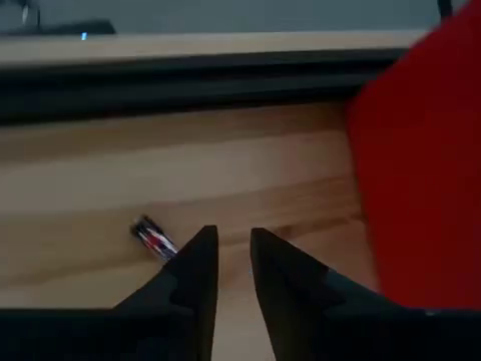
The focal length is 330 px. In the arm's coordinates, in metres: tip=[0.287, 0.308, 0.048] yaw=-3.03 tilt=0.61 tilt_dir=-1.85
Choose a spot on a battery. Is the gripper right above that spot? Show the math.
Battery: pixel (152, 239)
Where the gripper would land: (201, 244)
Error right in the image ≈ -0.023 m
Error up in the image ≈ 0.003 m
Image right, in the arm's axes = (cos(yaw), sin(yaw)) = (cos(-3.03), sin(-3.03)) = (-0.994, -0.111)
Image up, in the arm's axes = (-sin(yaw), cos(yaw)) = (0.111, -0.994)
Move = error right * image right + error up * image up = -0.023 * (-0.994, -0.111) + 0.003 * (0.111, -0.994) = (0.023, 0.000) m
Goal = tip + move = (0.287, 0.308) + (0.023, 0.000) = (0.310, 0.308) m
Distance to move = sqrt(0.023^2 + 0.000^2) = 0.023 m
Lined up (within 0.02 m)? 0.023 >= 0.02, so no
